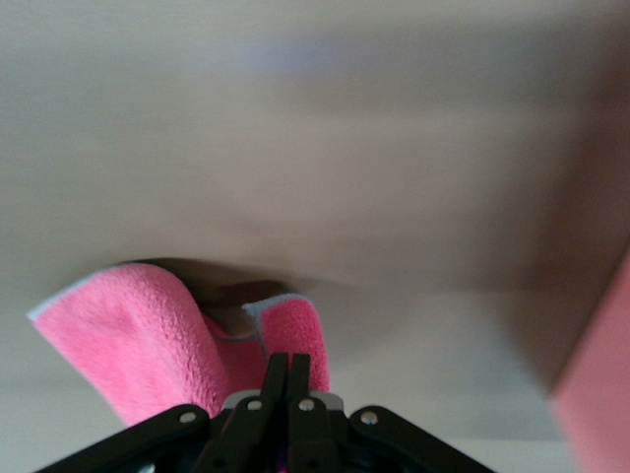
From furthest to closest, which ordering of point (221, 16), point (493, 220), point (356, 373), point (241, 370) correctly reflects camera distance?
point (356, 373), point (493, 220), point (241, 370), point (221, 16)

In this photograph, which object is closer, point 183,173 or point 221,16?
point 221,16

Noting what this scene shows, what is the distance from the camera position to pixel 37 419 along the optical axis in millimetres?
297

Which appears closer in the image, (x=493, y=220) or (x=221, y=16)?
(x=221, y=16)

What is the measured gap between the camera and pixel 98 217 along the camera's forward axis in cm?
20.2

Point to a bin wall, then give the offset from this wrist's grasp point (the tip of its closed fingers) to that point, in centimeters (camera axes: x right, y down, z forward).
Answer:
[603, 393], offset (17.6, 3.0, 5.4)

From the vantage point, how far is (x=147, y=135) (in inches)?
7.05

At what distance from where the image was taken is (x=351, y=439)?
0.108 m

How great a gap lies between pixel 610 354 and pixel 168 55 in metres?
0.276

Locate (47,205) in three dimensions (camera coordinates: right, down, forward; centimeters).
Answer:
(-14.2, -1.7, 19.9)

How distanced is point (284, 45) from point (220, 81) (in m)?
0.032

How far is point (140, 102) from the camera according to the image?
0.563ft

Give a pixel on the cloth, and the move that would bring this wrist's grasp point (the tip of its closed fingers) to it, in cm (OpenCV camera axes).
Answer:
(138,341), offset (-8.1, -0.7, 3.0)

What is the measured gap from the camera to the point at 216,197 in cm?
19.6

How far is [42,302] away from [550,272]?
0.305 m

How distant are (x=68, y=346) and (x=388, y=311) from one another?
0.185m

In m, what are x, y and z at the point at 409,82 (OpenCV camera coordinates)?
(0.040, -0.068, 0.166)

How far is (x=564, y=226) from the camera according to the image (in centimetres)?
20.1

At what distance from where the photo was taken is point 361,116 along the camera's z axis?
17.4 centimetres
